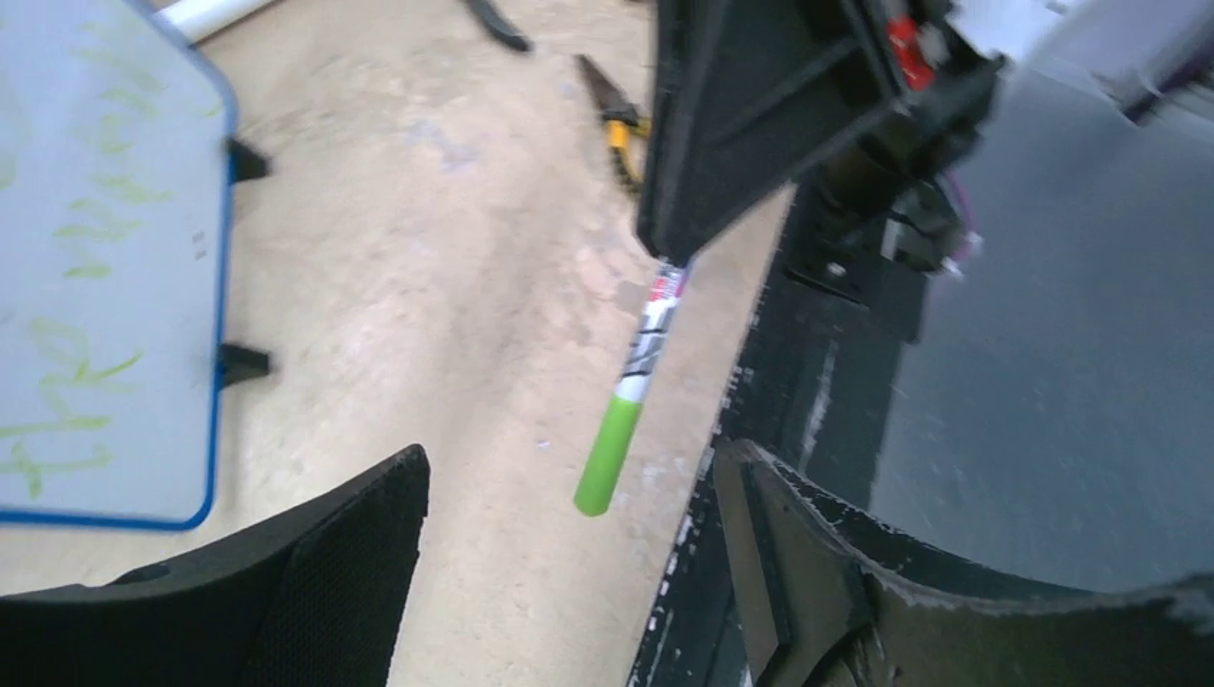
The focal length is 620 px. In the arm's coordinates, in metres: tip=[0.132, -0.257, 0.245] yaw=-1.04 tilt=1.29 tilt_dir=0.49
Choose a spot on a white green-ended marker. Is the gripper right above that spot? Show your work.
White green-ended marker: pixel (604, 464)
Going straight down, the gripper lands at: (541, 562)
Offset right in the image ≈ 0.013 m
Offset up in the image ≈ 0.013 m
Image right, in the arm's axes = (cos(yaw), sin(yaw)) = (cos(-1.04), sin(-1.04)) = (0.506, -0.862)
Image up, in the arm's axes = (-sin(yaw), cos(yaw)) = (0.862, 0.506)
Move = offset right * image right + offset up * image up = 0.013 * (0.506, -0.862) + 0.013 * (0.862, 0.506) = (0.018, -0.005) m
Goal = tip + move = (0.132, -0.257) + (0.018, -0.005) = (0.150, -0.262) m
Distance to move = sqrt(0.018^2 + (-0.005)^2) = 0.019 m
Lined up (within 0.02 m)? 0.019 < 0.02, so yes
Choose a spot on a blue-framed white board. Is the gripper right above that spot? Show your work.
Blue-framed white board: pixel (115, 99)
Going straight down, the gripper lands at: (541, 562)
Offset right in the image ≈ -0.238 m
Offset up in the image ≈ 0.213 m
Image right, in the arm's axes = (cos(yaw), sin(yaw)) = (cos(-1.04), sin(-1.04)) = (0.506, -0.862)
Image up, in the arm's axes = (-sin(yaw), cos(yaw)) = (0.862, 0.506)
Move = offset right * image right + offset up * image up = -0.238 * (0.506, -0.862) + 0.213 * (0.862, 0.506) = (0.063, 0.313) m
Goal = tip + move = (0.132, -0.257) + (0.063, 0.313) = (0.195, 0.056) m
Distance to move = sqrt(0.063^2 + 0.313^2) = 0.319 m
Lined up (within 0.02 m)? 0.319 >= 0.02, so no
